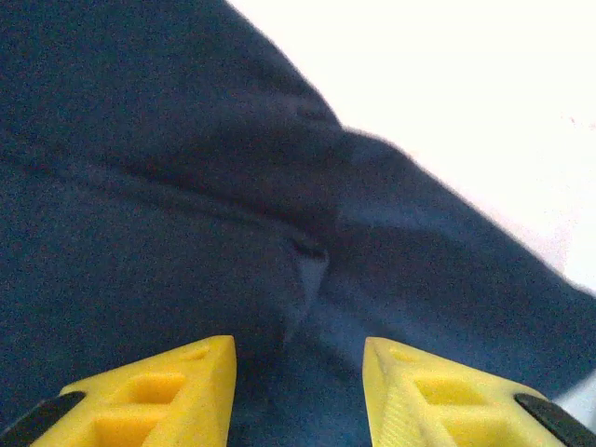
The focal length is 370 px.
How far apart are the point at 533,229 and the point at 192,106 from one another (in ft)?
0.477

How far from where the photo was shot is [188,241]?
0.114 m

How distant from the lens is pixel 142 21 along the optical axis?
0.111 m

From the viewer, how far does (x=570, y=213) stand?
0.524 ft

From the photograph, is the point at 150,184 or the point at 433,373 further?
the point at 150,184

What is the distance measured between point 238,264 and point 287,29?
0.083 m

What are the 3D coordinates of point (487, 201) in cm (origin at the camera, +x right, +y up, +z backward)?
(7.9, 0.9, -15.0)

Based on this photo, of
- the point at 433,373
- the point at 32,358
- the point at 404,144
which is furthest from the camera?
the point at 404,144

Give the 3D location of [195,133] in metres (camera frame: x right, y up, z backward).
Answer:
(-0.031, 0.027, -0.111)

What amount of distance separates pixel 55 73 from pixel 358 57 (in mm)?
99

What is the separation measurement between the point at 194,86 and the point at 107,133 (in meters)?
0.030

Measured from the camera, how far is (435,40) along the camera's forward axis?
0.141 m

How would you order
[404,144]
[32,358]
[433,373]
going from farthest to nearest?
[404,144]
[32,358]
[433,373]

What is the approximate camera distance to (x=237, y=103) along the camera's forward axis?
115 millimetres

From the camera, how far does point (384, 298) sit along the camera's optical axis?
0.418 feet

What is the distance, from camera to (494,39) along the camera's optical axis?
14.8 cm

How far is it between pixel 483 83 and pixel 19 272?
17.7 cm

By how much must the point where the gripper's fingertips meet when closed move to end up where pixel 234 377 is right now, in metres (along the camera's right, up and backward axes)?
(-0.017, -0.006, 0.001)

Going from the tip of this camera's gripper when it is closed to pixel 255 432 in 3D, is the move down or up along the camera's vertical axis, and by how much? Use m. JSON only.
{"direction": "down", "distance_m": 0.037}

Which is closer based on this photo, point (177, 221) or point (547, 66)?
point (177, 221)

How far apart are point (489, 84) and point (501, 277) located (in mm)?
78

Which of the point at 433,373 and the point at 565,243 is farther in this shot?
the point at 565,243

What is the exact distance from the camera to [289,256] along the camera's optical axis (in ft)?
0.394

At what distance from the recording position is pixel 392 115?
0.138 meters

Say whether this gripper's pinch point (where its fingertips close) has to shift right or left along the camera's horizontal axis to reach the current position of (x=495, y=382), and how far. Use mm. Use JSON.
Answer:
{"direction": "right", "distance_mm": 36}

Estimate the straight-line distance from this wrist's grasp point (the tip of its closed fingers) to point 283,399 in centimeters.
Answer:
4.1

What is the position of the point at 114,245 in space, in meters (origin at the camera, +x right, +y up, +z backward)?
(-0.055, -0.007, -0.110)
